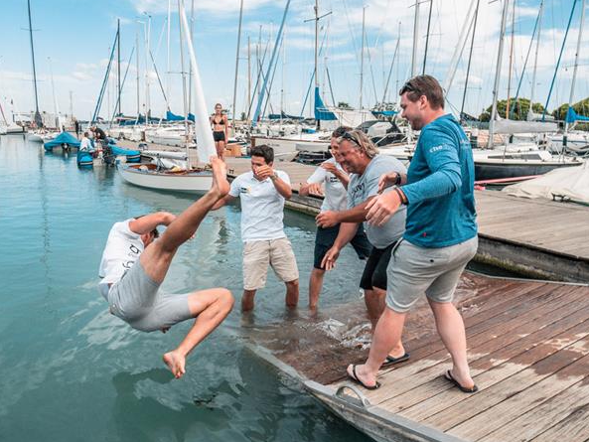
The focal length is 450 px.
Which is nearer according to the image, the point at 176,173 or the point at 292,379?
the point at 292,379

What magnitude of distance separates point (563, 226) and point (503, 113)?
176 feet

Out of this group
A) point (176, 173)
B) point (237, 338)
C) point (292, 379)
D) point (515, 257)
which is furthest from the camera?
point (176, 173)

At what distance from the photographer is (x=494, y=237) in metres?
8.84

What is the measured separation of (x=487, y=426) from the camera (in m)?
3.01

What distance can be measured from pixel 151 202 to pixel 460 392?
608 inches

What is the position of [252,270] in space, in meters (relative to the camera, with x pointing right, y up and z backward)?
(-0.51, -0.61, -5.46)

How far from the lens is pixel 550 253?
782cm

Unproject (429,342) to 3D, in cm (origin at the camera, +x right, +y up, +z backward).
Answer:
(133, -120, -448)

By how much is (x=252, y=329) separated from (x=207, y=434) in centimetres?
177

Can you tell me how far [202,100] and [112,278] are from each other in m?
1.78

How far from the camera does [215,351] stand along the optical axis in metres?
5.09

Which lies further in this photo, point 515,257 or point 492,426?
point 515,257

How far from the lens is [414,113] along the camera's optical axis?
306cm

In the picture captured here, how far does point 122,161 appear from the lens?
25530 mm

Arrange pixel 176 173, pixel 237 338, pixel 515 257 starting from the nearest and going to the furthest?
pixel 237 338
pixel 515 257
pixel 176 173

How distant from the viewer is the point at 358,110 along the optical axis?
3269 cm

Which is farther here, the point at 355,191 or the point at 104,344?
the point at 104,344

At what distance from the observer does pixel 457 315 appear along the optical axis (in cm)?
330

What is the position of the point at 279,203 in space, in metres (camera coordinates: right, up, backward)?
(-0.19, 0.22, -5.56)

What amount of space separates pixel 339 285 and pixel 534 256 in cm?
362

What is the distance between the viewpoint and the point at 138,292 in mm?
3358

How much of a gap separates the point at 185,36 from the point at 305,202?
11204 millimetres
